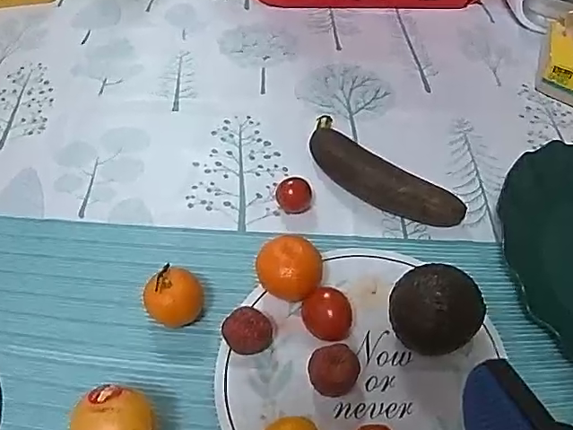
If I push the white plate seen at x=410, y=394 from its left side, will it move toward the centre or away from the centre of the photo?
away from the centre
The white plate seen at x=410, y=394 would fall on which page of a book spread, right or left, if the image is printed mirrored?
left
